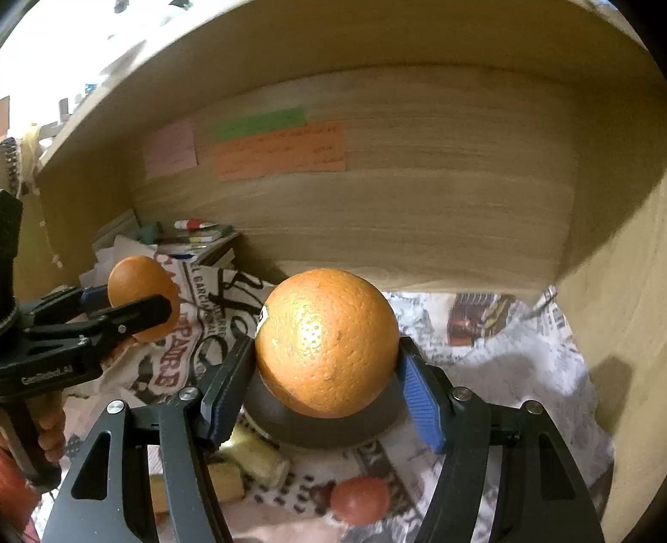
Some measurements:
> Between the spot at pixel (313, 197) and the spot at pixel (298, 403), which is at greater depth?
the spot at pixel (313, 197)
> Estimate the distance between the camera and the spot at pixel (512, 367).
approx. 26 cm
> From the viewpoint of this shot, is the spot at pixel (432, 426) under 4.2 cm away?
nope
> From where this photo was taken, how far away is the spot at pixel (430, 237)?
approx. 33 cm
